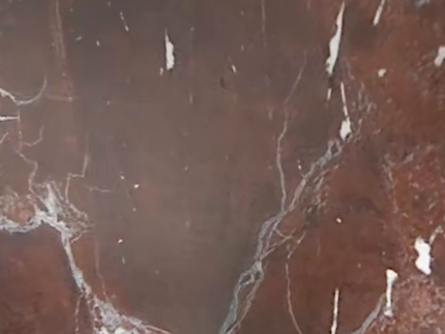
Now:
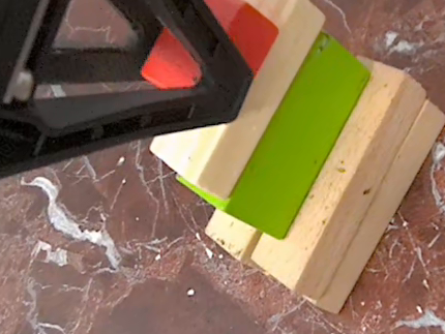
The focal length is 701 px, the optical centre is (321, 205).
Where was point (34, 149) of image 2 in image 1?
moved
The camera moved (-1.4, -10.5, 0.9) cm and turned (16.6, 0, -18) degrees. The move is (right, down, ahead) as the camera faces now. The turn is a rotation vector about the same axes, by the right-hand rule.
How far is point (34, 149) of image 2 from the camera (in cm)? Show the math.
In image 1: it moved, so can't triangulate
Estimated depth: about 14.5 cm
